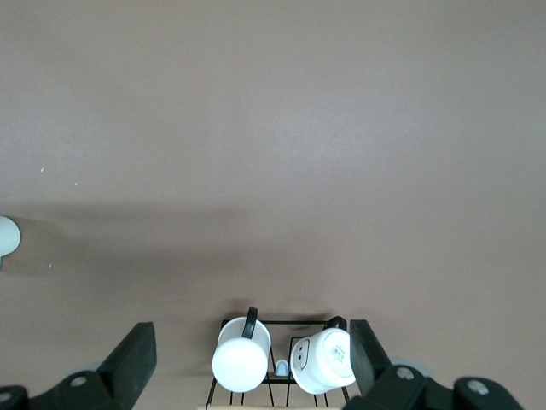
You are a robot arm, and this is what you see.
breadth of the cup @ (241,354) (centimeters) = 8.2
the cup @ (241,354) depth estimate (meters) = 0.505
